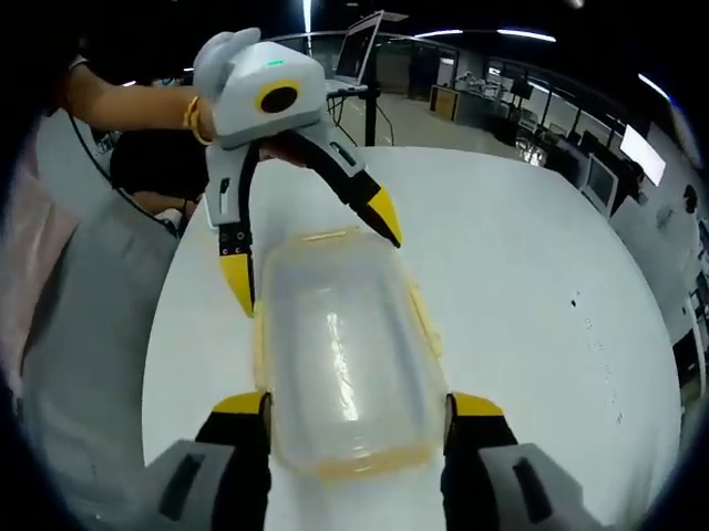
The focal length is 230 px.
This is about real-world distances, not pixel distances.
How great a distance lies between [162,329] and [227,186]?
211mm

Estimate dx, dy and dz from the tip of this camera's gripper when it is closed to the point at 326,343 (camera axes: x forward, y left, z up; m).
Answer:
(0.072, 0.037, 0.002)

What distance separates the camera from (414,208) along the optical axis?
34.5cm

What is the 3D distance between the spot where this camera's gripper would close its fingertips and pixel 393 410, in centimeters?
5.8

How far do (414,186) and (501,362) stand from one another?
0.323m

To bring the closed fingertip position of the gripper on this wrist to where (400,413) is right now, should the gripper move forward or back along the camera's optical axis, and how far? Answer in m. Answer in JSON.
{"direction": "forward", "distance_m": 0.032}

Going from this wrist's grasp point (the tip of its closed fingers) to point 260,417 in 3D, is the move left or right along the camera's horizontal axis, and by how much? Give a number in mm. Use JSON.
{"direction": "left", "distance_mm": 49}

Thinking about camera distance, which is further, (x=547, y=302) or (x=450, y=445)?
(x=547, y=302)

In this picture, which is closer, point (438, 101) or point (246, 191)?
point (246, 191)

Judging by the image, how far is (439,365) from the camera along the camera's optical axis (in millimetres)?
198

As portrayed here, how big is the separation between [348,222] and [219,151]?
0.210 metres

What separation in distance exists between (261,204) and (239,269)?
0.829 ft

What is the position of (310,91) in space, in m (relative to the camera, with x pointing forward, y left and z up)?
(0.107, 0.028, 0.119)

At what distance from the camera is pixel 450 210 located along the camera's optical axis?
346 millimetres

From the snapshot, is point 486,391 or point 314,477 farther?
point 486,391

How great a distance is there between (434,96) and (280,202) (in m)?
4.856

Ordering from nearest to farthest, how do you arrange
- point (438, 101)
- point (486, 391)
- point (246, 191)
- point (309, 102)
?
1. point (309, 102)
2. point (246, 191)
3. point (486, 391)
4. point (438, 101)

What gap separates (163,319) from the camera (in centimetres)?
22.2

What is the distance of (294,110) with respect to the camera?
0.116m

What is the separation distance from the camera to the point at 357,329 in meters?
0.208

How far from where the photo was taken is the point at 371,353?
193 mm

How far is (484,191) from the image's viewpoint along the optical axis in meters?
0.397

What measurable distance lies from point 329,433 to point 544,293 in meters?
0.318

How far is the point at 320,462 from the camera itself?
0.441 ft

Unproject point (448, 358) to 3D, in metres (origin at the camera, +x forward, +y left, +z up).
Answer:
(0.204, -0.089, -0.074)

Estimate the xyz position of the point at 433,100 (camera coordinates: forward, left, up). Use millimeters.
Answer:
(3350, -1530, 3601)

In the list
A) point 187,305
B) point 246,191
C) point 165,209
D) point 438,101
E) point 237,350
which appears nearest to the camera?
point 246,191
